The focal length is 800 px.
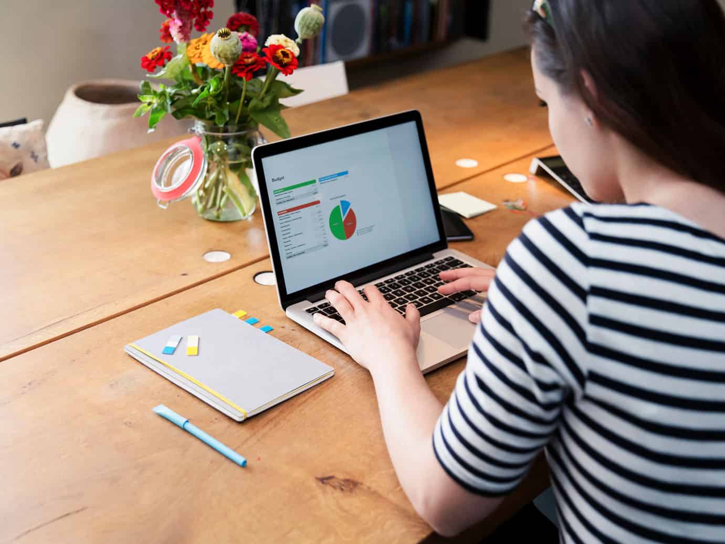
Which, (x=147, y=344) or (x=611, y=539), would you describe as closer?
(x=611, y=539)

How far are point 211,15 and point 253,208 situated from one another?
373mm

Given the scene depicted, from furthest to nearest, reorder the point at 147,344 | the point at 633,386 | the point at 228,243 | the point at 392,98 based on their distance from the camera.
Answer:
the point at 392,98 > the point at 228,243 > the point at 147,344 > the point at 633,386

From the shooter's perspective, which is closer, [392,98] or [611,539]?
[611,539]

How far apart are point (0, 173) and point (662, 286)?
181cm

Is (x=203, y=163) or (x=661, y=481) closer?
(x=661, y=481)

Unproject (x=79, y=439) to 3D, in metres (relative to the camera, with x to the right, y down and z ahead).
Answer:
(-0.34, 0.20, 0.95)

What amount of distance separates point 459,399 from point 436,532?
168 mm

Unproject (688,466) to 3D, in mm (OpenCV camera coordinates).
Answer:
(278, 165, 678)

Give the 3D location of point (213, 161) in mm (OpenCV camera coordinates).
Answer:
(-285, -211, 1523)

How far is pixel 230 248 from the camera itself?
1469 mm

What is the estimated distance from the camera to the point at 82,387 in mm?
1048

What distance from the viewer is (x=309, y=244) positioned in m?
1.22

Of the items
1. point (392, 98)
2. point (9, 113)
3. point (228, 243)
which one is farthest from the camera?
point (9, 113)

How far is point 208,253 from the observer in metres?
1.44

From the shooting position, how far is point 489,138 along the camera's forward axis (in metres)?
2.10

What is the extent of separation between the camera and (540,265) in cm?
68

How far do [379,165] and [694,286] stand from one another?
726mm

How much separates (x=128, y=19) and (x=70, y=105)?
703 mm

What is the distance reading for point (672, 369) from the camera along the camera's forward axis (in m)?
0.66

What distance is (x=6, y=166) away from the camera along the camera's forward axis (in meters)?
2.03

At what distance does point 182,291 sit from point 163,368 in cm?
25

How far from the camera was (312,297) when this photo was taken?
1.23 metres
